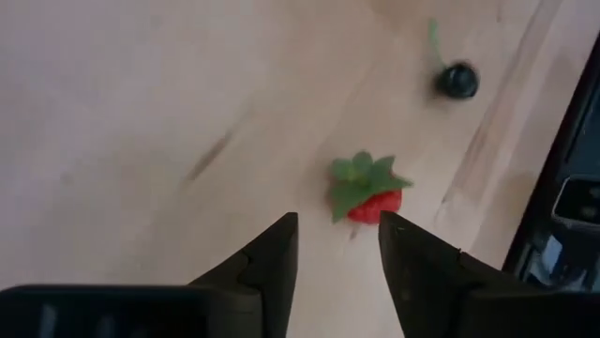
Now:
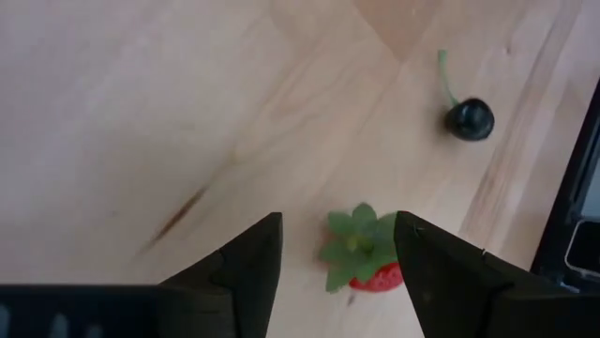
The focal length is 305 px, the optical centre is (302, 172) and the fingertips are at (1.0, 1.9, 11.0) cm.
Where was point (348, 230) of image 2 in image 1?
[349, 174]
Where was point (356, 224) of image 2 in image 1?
[356, 167]
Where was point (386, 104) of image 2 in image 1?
[381, 68]
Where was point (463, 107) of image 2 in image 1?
[451, 71]
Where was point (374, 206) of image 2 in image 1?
[372, 153]
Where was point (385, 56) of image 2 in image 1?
[380, 27]
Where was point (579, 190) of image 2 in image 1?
[572, 149]
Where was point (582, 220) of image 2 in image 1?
[571, 176]
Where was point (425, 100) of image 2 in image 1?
[417, 65]
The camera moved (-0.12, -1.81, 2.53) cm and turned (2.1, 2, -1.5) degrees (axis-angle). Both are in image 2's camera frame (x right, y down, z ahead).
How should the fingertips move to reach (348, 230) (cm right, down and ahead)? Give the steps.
Match in image 1: (349, 174)
Lens distortion: small
With the camera's turn undone = (349, 174) rotated by (-2.1, -2, 1.5) degrees = (338, 186)
Disparity in y = 186 − 230 = -44 px
Pixels from centre = 186 − 172 = 14 px
Depth = (focal length × move down − pixels from centre × move ahead) / disparity = (305 × (-1.81) − 14 × 2.53) / (-44) = (-552.05 − 35.42) / (-44) = -587.47 / (-44) = 13.4 cm
Right of the camera = (x − centre x) × depth / focal length = (348 − 302) × 13.4 / 305 = 2.0 cm
Down from the camera = (y − centre y) × depth / focal length = (230 − 172) × 13.4 / 305 = 2.5 cm
From the fingertips = (right, down, depth) − fingertips = (2.0, 2.5, 13.4) − (1.0, 1.9, 11.0) = (1.0, 0.6, 2.4) cm
Between the fingers? no
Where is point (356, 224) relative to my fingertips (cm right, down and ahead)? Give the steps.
Match in image 1: (356, 167)
Lens distortion: small
With the camera's turn undone = (356, 167) rotated by (-2.1, -2, 1.5) degrees = (345, 179)
Disparity in y = 179 − 224 = -45 px
Pixels from centre = 179 − 172 = 7 px
Depth = (focal length × move down − pixels from centre × move ahead) / disparity = (305 × (-1.81) − 7 × 2.53) / (-45) = (-552.05 − 17.71) / (-45) = -569.76 / (-45) = 12.7 cm
Right of the camera = (x − centre x) × depth / focal length = (356 − 302) × 12.7 / 305 = 2.2 cm
Down from the camera = (y − centre y) × depth / focal length = (224 − 172) × 12.7 / 305 = 2.2 cm
From the fingertips = (right, down, depth) − fingertips = (2.2, 2.2, 12.7) − (1.0, 1.9, 11.0) = (1.2, 0.3, 1.7) cm
Between the fingers? no
